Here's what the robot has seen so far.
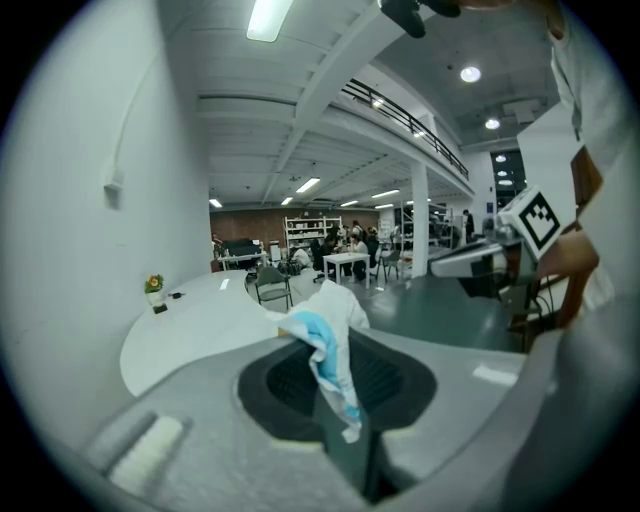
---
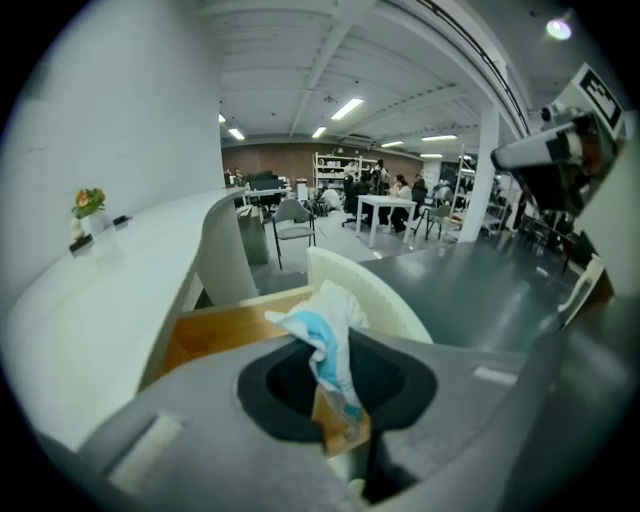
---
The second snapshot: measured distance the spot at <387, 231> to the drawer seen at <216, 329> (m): 3.19
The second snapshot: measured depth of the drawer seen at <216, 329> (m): 0.20
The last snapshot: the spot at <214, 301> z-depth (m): 0.71
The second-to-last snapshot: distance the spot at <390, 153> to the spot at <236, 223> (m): 5.27
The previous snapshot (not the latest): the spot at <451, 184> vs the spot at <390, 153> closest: spot at <390, 153>
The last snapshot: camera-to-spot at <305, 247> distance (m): 2.30
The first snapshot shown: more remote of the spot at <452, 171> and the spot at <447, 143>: spot at <447, 143>
